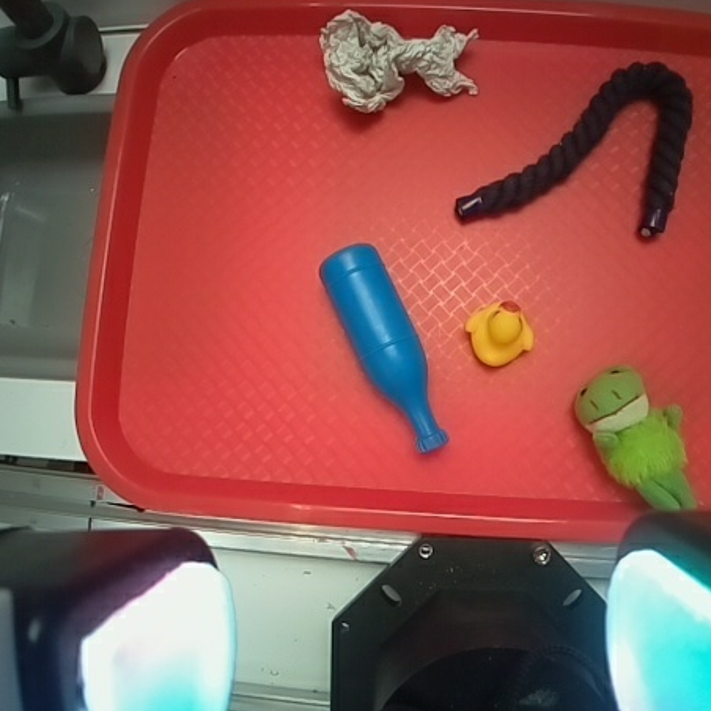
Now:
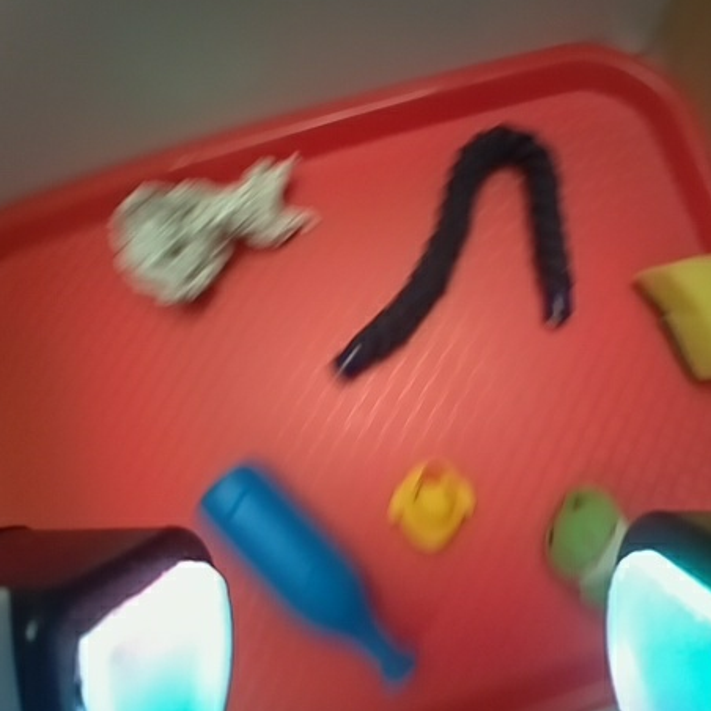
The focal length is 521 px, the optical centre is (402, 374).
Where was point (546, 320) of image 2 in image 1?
[640, 229]
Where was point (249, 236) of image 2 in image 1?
[425, 79]
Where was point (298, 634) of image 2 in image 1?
[356, 399]
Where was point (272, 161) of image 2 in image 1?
[453, 31]
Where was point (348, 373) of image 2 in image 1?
[465, 215]
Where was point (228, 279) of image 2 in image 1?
[395, 110]
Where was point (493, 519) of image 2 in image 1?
[539, 368]
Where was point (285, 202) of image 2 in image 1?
[455, 67]
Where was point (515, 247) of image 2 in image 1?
[634, 165]
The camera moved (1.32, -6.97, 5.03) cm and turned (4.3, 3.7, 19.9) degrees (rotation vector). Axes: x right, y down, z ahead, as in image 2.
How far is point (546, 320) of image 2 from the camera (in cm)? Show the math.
Same point in image 1: (640, 229)
Lens distortion: small
Without the rotation = (640, 229) rotated by (-4.3, -3.7, -19.9) degrees = (543, 210)
Parallax in y = 210 - 320 = -110 px
Pixels from centre = 210 - 374 = -164 px
Depth = (focal length * move down - pixels from centre * move ahead) / parallax = (521 * (-6.97) - (-164) * 5.03) / (-110) = (-3631.37 - (-824.92)) / (-110) = -2806.45 / (-110) = 25.5 cm
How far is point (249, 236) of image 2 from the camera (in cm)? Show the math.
Same point in image 1: (425, 79)
Lens distortion: small
Without the rotation = (425, 79) rotated by (-4.3, -3.7, -19.9) degrees = (300, 142)
Parallax in y = 142 - 236 = -94 px
Pixels from centre = 142 - 374 = -232 px
Depth = (focal length * move down - pixels from centre * move ahead) / parallax = (521 * (-6.97) - (-232) * 5.03) / (-94) = (-3631.37 - (-1166.96)) / (-94) = -2464.41 / (-94) = 26.2 cm
